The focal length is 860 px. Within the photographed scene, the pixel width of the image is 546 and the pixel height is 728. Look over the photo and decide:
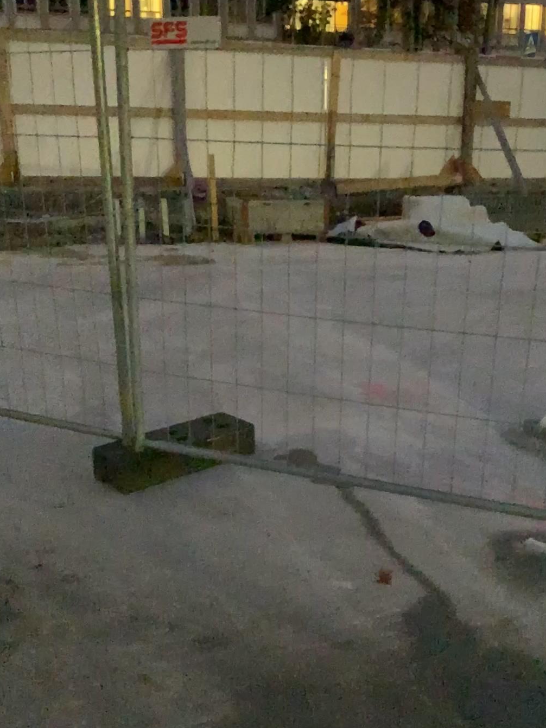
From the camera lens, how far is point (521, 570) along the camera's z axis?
2.81 meters

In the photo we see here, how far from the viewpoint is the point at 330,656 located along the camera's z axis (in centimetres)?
236

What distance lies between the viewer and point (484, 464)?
11.4 feet

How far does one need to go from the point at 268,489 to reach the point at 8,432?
1.38m

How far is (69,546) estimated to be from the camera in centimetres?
298

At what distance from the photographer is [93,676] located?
7.48 ft

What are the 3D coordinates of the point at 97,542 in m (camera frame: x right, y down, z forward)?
(-0.61, 0.62, 3.01)

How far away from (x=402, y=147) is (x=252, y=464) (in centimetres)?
148

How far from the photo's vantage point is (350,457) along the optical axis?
334 centimetres

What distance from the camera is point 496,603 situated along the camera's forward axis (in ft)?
8.59

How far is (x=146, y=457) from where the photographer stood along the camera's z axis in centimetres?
358

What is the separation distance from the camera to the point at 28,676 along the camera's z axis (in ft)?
7.48

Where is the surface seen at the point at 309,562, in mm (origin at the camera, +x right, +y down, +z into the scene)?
(123, 670, 2868)

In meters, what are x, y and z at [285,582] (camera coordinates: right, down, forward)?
(0.04, 0.71, 2.74)
